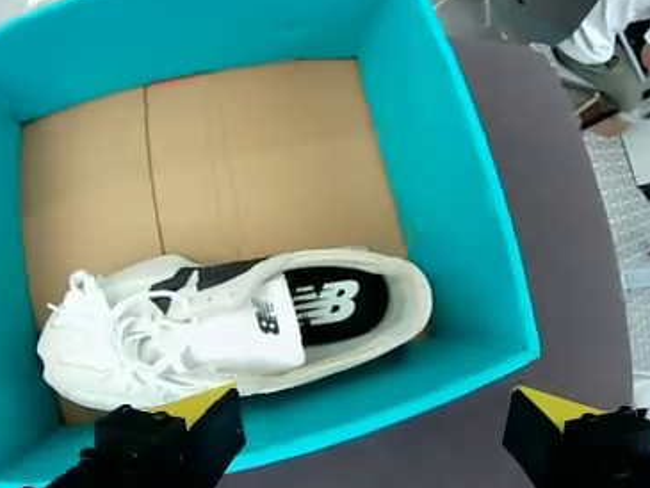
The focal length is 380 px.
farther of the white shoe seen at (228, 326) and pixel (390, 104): Pixel (390, 104).
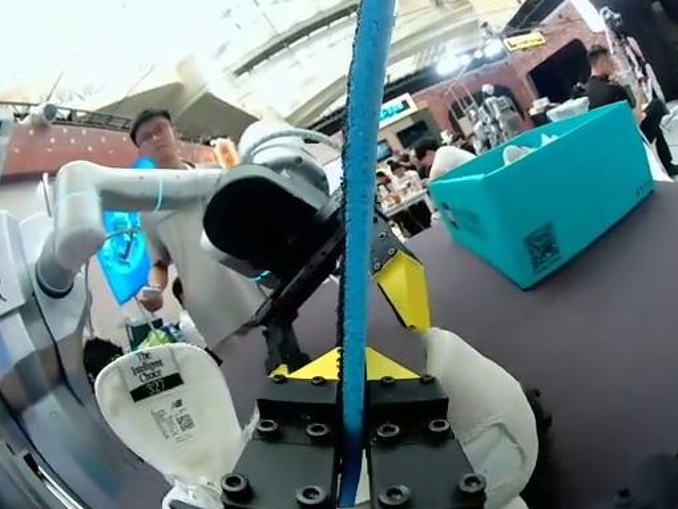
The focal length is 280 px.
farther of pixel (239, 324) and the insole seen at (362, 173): Pixel (239, 324).
